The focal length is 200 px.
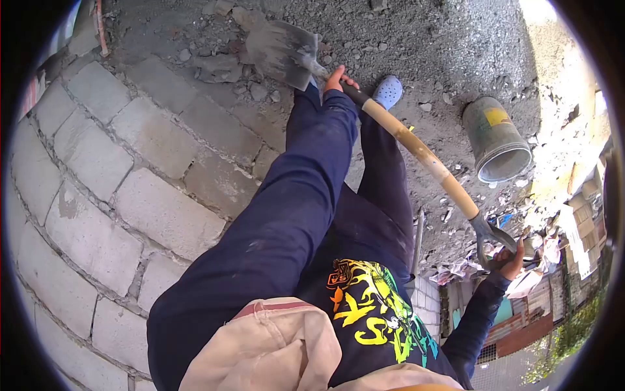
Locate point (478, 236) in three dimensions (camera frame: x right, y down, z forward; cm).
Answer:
(37.9, 8.3, 33.8)

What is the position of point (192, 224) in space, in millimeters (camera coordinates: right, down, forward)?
(-400, 81, 571)

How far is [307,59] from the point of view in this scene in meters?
0.47

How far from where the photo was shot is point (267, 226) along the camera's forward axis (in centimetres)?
19.5

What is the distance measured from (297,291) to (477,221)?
1.316 ft

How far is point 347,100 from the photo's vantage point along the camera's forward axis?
1.347 ft

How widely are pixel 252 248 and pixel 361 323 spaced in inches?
4.99

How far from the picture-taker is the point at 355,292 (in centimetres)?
19.8

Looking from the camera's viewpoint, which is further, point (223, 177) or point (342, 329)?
point (223, 177)

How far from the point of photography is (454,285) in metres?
2.80

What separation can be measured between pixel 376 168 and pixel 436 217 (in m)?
1.28

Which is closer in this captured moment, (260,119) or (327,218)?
(327,218)

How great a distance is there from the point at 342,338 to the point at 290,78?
684 mm

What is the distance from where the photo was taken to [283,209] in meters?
0.21

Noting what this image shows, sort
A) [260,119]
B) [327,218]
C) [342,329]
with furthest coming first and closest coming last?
1. [260,119]
2. [327,218]
3. [342,329]

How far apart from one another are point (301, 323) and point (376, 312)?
0.315 feet

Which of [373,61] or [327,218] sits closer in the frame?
[327,218]

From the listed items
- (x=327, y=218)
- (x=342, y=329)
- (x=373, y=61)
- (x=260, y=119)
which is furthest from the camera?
(x=260, y=119)

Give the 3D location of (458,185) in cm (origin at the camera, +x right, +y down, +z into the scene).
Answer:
(31.1, -3.1, 34.8)

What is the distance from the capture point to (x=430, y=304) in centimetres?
233.4

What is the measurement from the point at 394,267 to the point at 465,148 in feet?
3.13

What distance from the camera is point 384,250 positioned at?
1.534 feet

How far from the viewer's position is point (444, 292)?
9.787ft
